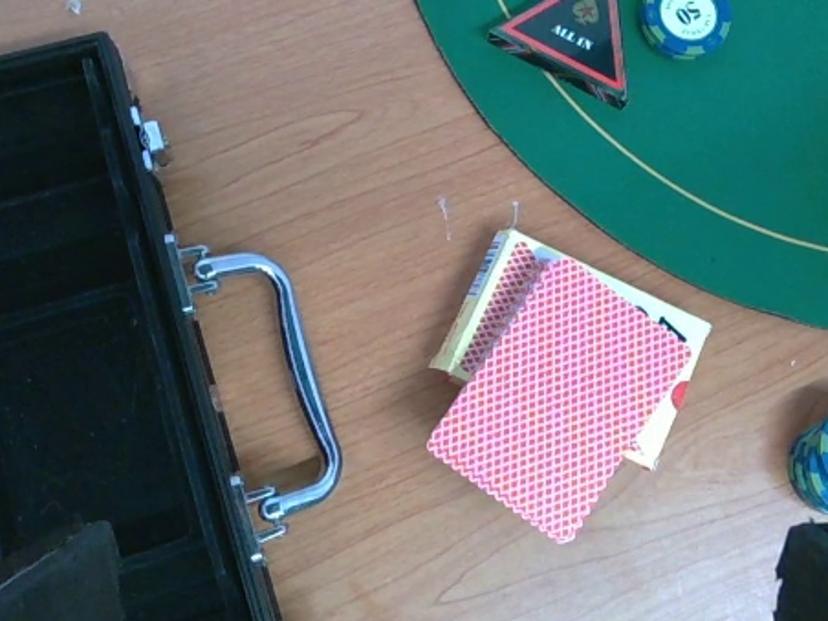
Which vertical rule-of-thirds line is the polished metal handle farther from: left or right?
[1] right [2] left
=> 1
When packing items in order from the camera's right side to its left side, would the gripper be packed before the polished metal handle?
[1] yes [2] no
=> 1
